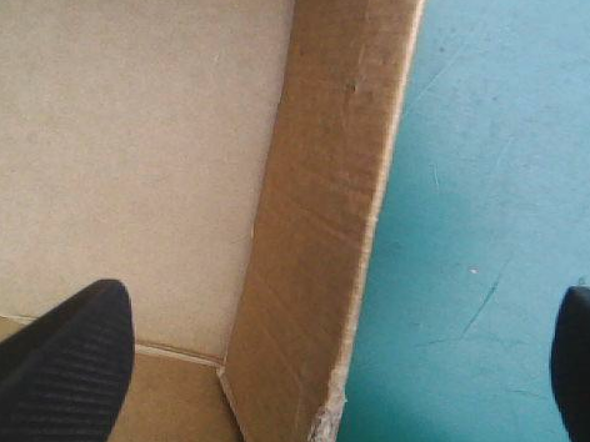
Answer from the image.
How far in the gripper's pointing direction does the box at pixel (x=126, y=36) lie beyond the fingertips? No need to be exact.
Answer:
17 centimeters ahead.
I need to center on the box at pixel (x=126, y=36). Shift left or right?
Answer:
I'm going with left.
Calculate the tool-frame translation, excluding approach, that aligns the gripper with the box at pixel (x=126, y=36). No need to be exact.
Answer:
The gripper should go 9 centimeters to the left and 3 centimeters up.
